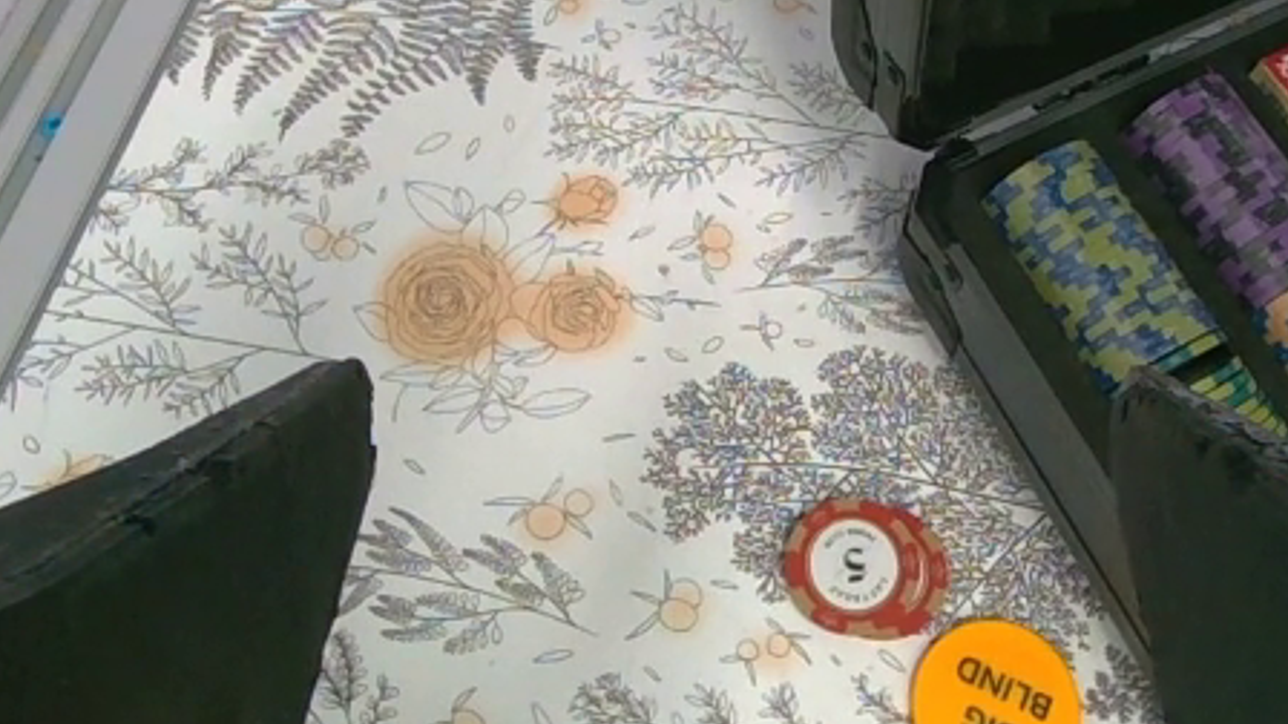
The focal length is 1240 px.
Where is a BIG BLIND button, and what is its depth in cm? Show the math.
Position in the image: (996, 708)
Endpoints: (912, 709), (1082, 709)
Apparent size = 1082 - 912 = 170 px
Actual size ~ 4.9 cm
Depth = focal length * actual size / apparent size = 1240 * 4.9 / 170 = 35.7 cm
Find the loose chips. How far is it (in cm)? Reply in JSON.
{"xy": [863, 567], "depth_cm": 36.4}
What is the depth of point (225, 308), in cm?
38.7
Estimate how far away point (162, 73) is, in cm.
42.2
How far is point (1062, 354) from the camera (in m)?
0.342
